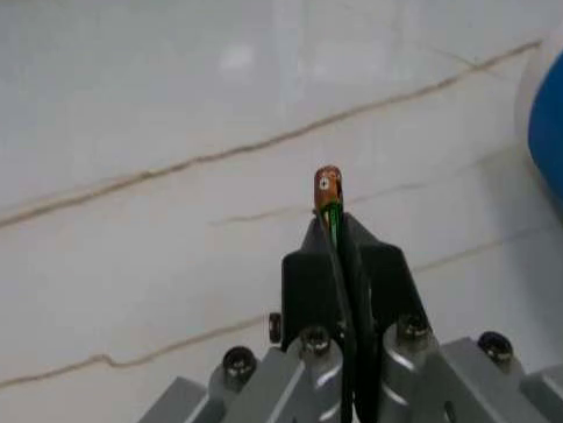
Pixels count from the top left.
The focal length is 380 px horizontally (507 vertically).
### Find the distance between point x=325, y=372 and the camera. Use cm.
8.4 cm

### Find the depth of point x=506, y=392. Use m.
0.069 m

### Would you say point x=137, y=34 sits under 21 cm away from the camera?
Nope

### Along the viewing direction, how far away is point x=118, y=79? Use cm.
26.5 cm

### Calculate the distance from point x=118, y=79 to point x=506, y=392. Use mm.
267 mm

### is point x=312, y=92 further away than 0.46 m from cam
Nope

